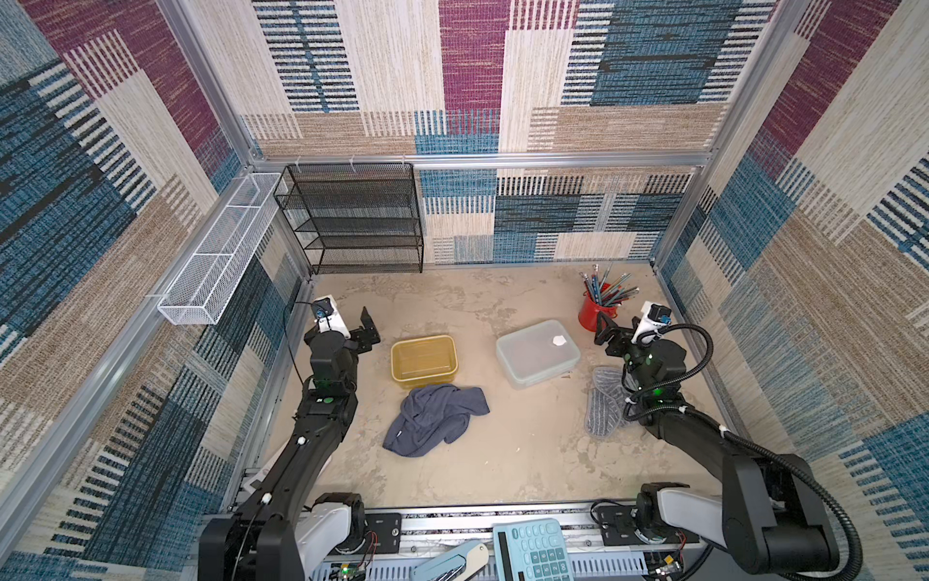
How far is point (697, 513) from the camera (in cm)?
55.2
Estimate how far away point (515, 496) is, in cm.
79.7
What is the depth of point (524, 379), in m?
0.894
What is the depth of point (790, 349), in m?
0.758
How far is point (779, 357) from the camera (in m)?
0.787
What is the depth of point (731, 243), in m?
0.922
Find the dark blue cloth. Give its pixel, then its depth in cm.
(427, 416), 86.1 cm
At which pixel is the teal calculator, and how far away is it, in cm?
(521, 546), 71.5 cm
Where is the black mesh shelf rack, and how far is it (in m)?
(341, 217), 1.113 m
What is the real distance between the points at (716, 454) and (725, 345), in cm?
56.3
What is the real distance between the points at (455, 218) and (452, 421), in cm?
60.3
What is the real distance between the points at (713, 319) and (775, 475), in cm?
63.0
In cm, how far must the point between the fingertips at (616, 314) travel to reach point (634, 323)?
4.9
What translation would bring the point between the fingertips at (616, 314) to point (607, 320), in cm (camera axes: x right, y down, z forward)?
-4.6, 0.9, -6.9
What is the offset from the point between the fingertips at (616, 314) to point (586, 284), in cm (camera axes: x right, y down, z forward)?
-3.0, -7.7, 12.9
